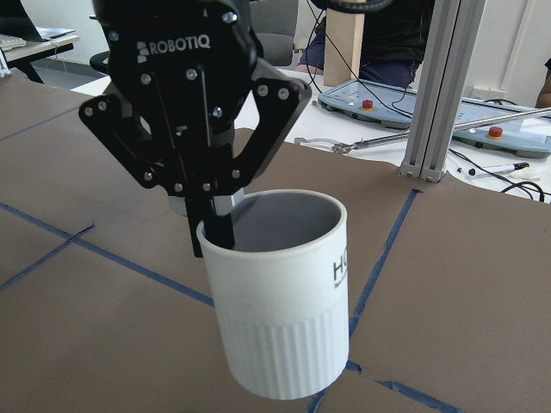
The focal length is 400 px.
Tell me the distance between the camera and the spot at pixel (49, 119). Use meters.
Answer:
~0.900 meters
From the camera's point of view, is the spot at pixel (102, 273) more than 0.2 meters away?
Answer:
yes
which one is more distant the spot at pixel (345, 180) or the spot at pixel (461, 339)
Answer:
the spot at pixel (345, 180)
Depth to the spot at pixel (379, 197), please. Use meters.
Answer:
~0.630 meters
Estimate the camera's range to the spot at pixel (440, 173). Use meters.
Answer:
~0.639 meters
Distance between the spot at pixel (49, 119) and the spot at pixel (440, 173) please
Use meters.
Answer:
~0.832 meters
